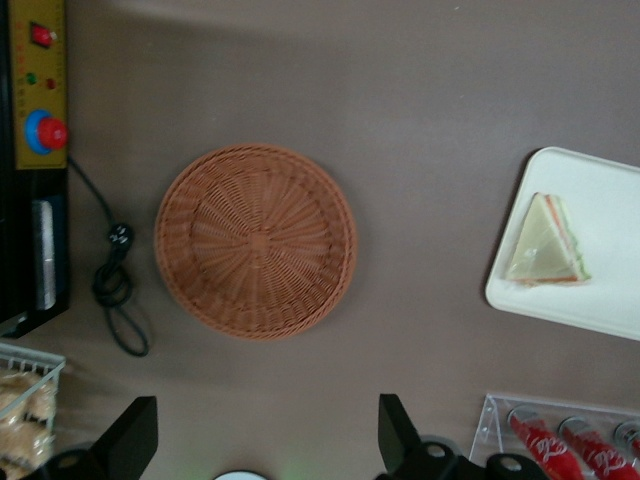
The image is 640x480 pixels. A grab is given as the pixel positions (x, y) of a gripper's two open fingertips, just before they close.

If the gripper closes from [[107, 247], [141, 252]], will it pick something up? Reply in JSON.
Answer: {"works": true}

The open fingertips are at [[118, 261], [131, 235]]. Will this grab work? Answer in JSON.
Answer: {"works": false, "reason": "too_narrow"}

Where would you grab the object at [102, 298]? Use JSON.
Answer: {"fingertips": [[99, 258], [133, 265]]}

